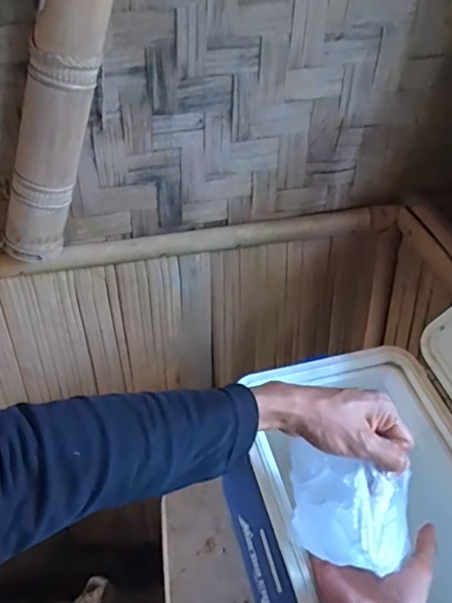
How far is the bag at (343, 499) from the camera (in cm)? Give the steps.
Edge pixels: (292, 438), (398, 569)
True span: about 15.0 cm
Span in pixels = sqrt((398 - 292)^2 + (569 - 438)^2) = 169 px
Focal length: about 500 px
Distance = focal length * true span / span in pixels = 500 * 15.0 / 169 = 44.4 cm
